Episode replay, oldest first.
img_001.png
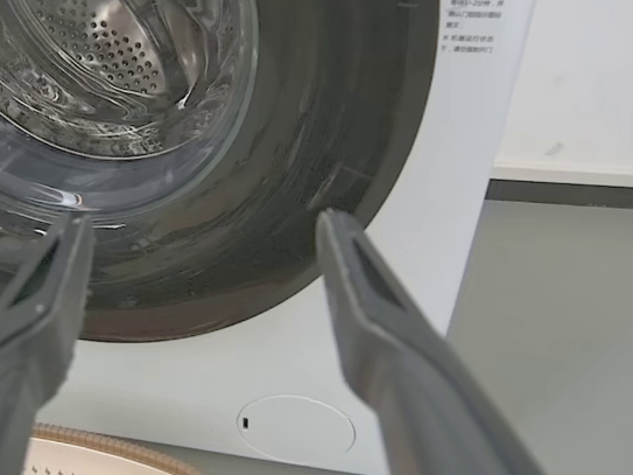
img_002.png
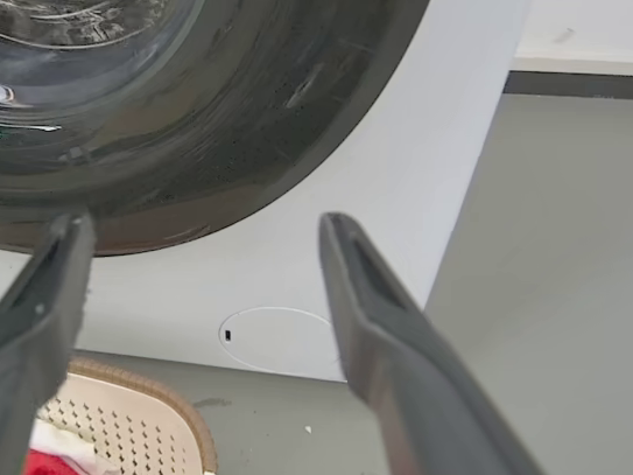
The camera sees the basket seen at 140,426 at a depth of 0.468 m.
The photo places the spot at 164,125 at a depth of 0.342 m.
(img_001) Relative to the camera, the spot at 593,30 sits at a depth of 0.978 m.
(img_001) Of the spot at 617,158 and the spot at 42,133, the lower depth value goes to the spot at 42,133.
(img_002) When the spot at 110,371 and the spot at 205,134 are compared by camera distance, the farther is the spot at 110,371.
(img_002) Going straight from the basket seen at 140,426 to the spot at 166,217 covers 0.197 m.
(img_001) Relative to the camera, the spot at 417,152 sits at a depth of 0.400 m.
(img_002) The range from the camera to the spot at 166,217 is 0.379 m.
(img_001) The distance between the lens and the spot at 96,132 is 0.450 m.
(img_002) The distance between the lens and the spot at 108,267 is 0.489 m.
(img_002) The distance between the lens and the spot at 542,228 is 0.832 m.
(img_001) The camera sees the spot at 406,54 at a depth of 0.314 m.
